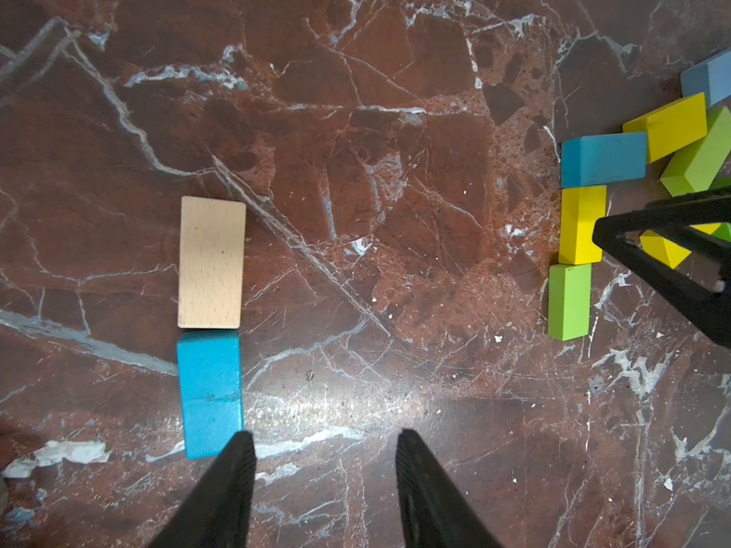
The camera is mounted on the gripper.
Measured from the fingertips in the gripper frame, the yellow block at (673,126) lies 24.8 centimetres to the right, 7.6 centimetres up and 17.8 centimetres forward.
In the pointing direction, the distance still to close between the jaws and the green block at (569,276) is 12.8 centimetres.
The distance between the camera and the blue block at (210,377) comes out to 15.6 centimetres.
The fingertips will meet the teal-blue block at (600,158) after a gripper-frame move of 18.4 centimetres to the right, 5.9 centimetres up and 15.3 centimetres forward.
The blue block at (210,377) lies to the gripper's left.
Taken left-right from the claw, the green block at (569,276) is located 17.0 centimetres to the right.
